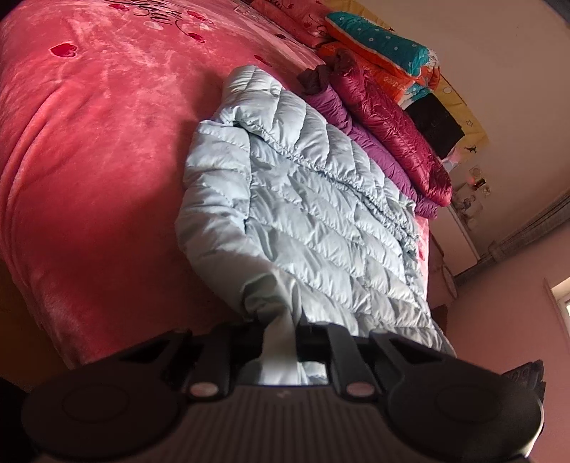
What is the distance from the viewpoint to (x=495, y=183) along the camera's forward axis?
1445 mm

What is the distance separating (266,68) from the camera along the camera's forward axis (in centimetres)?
51.3

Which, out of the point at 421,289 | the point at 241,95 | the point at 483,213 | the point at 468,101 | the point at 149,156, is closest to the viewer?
the point at 149,156

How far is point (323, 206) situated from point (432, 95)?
1.583 m

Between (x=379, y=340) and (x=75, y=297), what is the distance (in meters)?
0.152

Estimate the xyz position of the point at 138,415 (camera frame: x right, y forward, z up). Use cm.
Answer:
(-3.4, 4.7, -3.9)

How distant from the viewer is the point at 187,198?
17.8cm

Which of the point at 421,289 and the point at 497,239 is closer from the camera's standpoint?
the point at 421,289

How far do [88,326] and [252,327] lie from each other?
93 millimetres

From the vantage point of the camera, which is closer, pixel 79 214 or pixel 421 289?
pixel 79 214

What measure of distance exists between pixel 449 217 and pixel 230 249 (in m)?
1.647

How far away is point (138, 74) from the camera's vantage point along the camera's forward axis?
22.7cm

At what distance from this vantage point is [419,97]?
4.002ft

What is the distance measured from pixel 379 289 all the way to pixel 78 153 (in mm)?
325

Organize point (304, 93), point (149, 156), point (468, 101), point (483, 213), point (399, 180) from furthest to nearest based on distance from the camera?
point (483, 213) > point (468, 101) > point (399, 180) > point (304, 93) > point (149, 156)

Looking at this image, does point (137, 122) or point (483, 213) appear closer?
point (137, 122)

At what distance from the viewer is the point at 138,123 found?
20.0 centimetres

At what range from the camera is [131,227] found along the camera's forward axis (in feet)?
0.515

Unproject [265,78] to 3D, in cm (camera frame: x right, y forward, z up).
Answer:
(-2.6, 32.6, 25.0)

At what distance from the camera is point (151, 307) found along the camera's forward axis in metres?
0.143

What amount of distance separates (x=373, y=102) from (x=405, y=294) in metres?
0.441

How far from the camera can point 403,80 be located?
3.505 feet

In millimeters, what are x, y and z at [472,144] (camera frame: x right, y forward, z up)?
(1292, 1365, 727)
